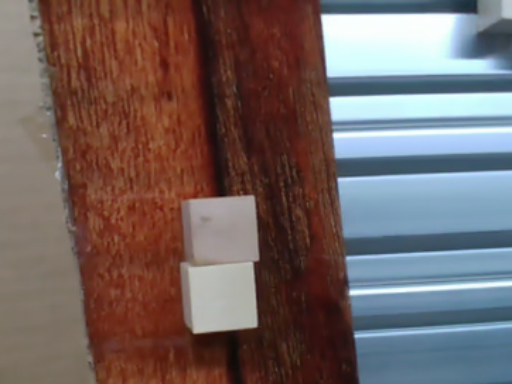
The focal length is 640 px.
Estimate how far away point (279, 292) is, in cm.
31.8
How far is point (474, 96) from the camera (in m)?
0.33
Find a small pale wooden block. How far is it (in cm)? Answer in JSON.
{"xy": [219, 218], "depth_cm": 28.2}
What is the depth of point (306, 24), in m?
0.31
